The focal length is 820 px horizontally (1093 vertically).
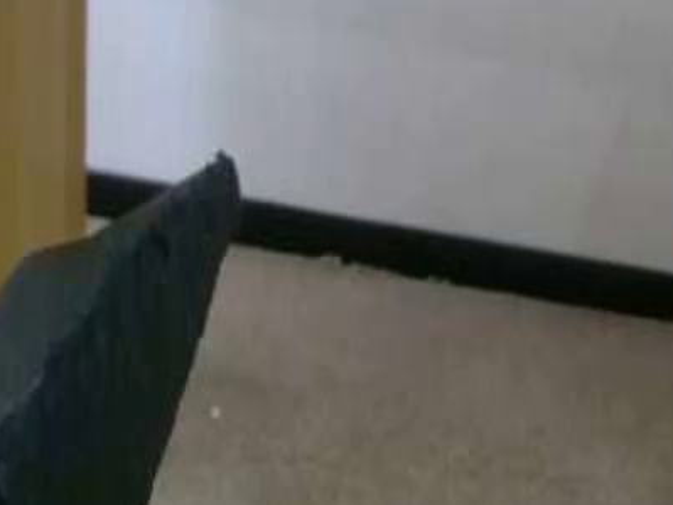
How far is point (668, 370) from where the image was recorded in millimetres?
870

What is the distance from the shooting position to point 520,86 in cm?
98.7

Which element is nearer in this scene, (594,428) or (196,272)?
(196,272)

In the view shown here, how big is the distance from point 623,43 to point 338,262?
0.42m

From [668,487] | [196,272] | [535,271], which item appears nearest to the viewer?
[196,272]

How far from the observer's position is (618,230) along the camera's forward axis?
985mm

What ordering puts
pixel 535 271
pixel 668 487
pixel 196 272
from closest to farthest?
pixel 196 272
pixel 668 487
pixel 535 271

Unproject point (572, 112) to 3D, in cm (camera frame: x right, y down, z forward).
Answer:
(29.0, -12.9, 97.3)

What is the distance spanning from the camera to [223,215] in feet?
0.41

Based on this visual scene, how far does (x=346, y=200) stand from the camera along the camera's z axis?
1.08 meters

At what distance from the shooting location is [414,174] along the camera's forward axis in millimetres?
1050

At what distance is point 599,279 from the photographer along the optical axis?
1.00 m

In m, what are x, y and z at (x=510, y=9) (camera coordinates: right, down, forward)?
(0.211, -0.222, 0.971)

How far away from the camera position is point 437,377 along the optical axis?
2.746 feet

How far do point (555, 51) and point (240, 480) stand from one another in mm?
541

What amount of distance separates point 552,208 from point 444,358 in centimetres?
23.9

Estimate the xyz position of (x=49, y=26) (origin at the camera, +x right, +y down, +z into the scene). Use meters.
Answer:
(-0.244, -0.149, 0.772)

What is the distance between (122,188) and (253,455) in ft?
1.75

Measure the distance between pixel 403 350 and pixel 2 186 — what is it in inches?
15.31

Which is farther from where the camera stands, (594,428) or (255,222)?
(255,222)

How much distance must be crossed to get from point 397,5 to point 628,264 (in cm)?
37.9

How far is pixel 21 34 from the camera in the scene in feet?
2.42
